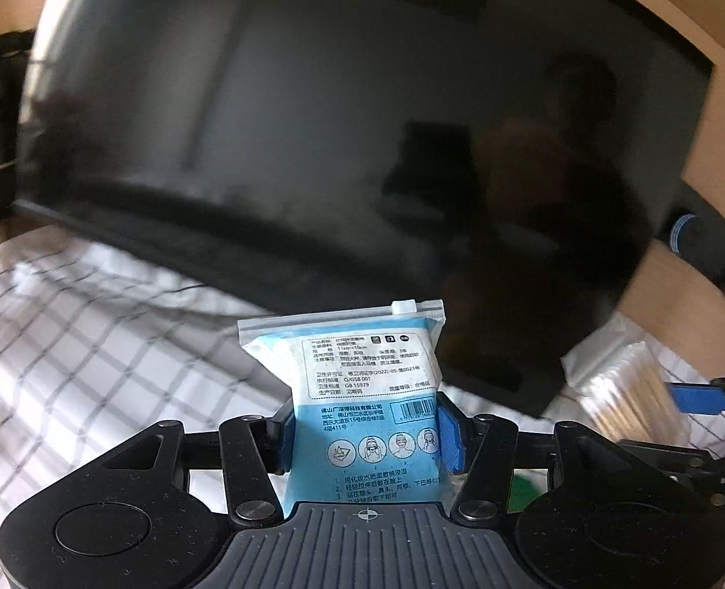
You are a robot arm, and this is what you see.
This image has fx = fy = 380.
Estimate the real-world distance between the point at (565, 152) and the point at (570, 165). Measure in cm. A rough figure will do.
1 cm
Report the depth value at the point at (81, 182).
(a) 34 cm
(b) 23 cm
a
The point at (322, 325) is it farther from camera than the point at (245, 409)?
(a) No
(b) Yes
a
What's the distance to the point at (250, 87) from the camera position?
(a) 18 cm
(b) 28 cm
(c) 42 cm
b
